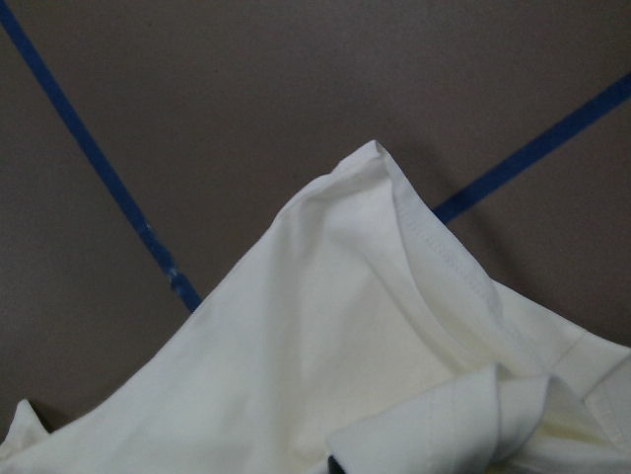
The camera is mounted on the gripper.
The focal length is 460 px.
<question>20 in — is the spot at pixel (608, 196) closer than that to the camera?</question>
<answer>yes</answer>
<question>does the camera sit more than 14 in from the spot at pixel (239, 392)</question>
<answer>no</answer>
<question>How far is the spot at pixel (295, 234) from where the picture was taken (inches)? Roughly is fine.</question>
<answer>9</answer>
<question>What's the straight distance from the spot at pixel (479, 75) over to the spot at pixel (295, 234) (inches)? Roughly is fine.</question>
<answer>5</answer>
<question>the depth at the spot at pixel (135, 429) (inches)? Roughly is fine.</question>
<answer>10</answer>
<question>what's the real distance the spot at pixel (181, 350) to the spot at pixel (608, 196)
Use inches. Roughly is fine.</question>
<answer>9</answer>
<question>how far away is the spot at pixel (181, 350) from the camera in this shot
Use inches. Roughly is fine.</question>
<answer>10</answer>
